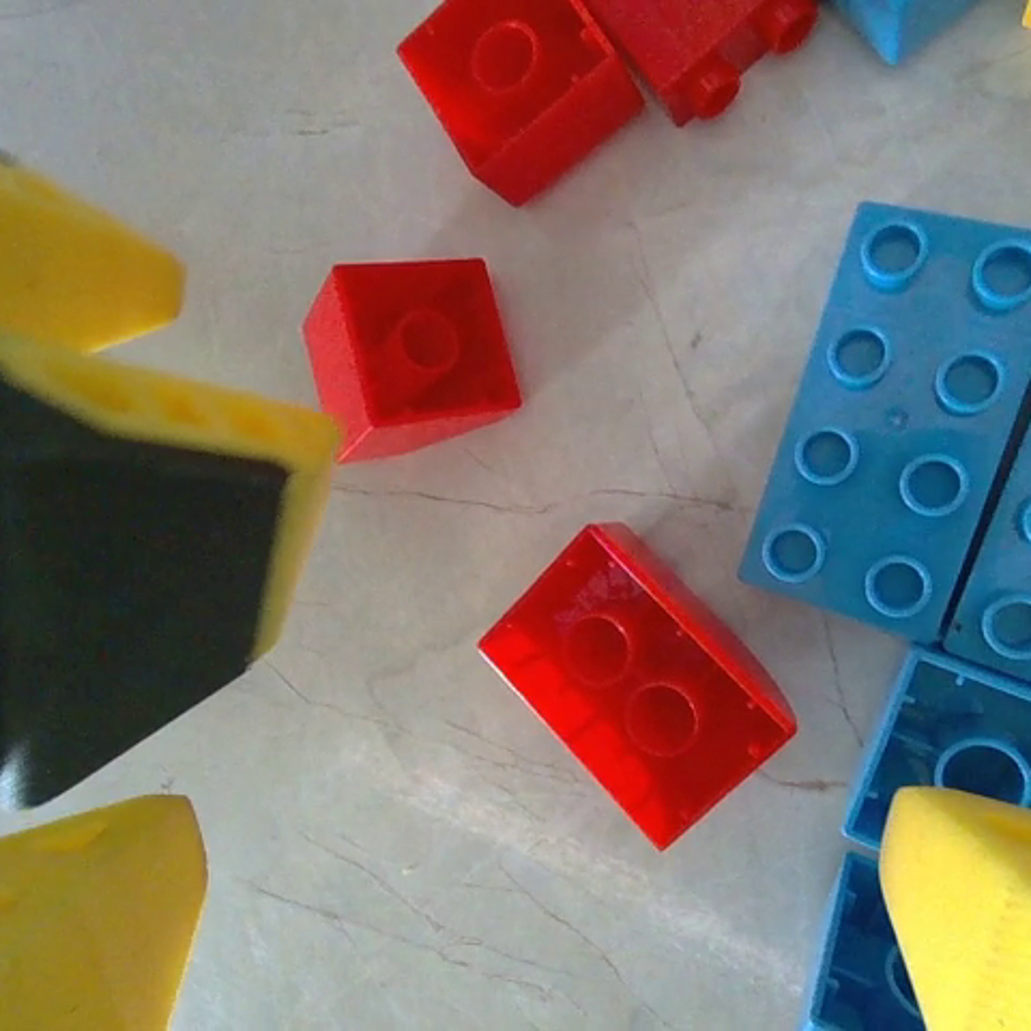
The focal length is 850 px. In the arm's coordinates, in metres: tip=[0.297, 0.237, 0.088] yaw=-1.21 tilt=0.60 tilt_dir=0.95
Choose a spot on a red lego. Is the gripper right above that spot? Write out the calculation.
Red lego: pixel (649, 688)
Where the gripper would land: (652, 731)
Gap right in the image ≈ 0.000 m
Gap up in the image ≈ 0.008 m
Image right, in the arm's axes = (cos(yaw), sin(yaw)) = (cos(-1.21), sin(-1.21)) = (0.353, -0.936)
Image up, in the arm's axes = (-sin(yaw), cos(yaw)) = (0.936, 0.353)
Move = gap right × image right + gap up × image up = 0.000 × (0.353, -0.936) + 0.008 × (0.936, 0.353) = (0.007, 0.003) m
New position = tip + move = (0.297, 0.237) + (0.007, 0.003) = (0.304, 0.240) m
Distance to move = √(0.007² + 0.003²) = 0.008 m
Lined up (within 0.02 m)? 0.008 < 0.02, so yes
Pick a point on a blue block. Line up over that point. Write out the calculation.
Blue block: pixel (963, 729)
Where the gripper would land: (652, 731)
Gap right in the image ≈ 0.048 m
Gap up in the image ≈ 0.003 m
Image right, in the arm's axes = (cos(yaw), sin(yaw)) = (cos(-1.21), sin(-1.21)) = (0.353, -0.936)
Image up, in the arm's axes = (-sin(yaw), cos(yaw)) = (0.936, 0.353)
Move = gap right × image right + gap up × image up = 0.048 × (0.353, -0.936) + 0.003 × (0.936, 0.353) = (0.020, -0.044) m
New position = tip + move = (0.297, 0.237) + (0.020, -0.044) = (0.317, 0.193) m
Distance to move = √(0.020² + (-0.044)²) = 0.048 m
Already lined up (within 0.02 m)? 0.048 ≥ 0.02, so no
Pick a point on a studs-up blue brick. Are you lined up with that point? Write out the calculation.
Studs-up blue brick: pixel (939, 310)
Where the gripper would land: (652, 731)
Gap right in the image ≈ 0.046 m
Gap up in the image ≈ 0.066 m
Image right, in the arm's axes = (cos(yaw), sin(yaw)) = (cos(-1.21), sin(-1.21)) = (0.353, -0.936)
Image up, in the arm's axes = (-sin(yaw), cos(yaw)) = (0.936, 0.353)
Move = gap right × image right + gap up × image up = 0.046 × (0.353, -0.936) + 0.066 × (0.936, 0.353) = (0.078, -0.020) m
New position = tip + move = (0.297, 0.237) + (0.078, -0.020) = (0.375, 0.217) m
Distance to move = √(0.078² + (-0.020)²) = 0.081 m
Lined up (within 0.02 m)? 0.081 ≥ 0.02, so no
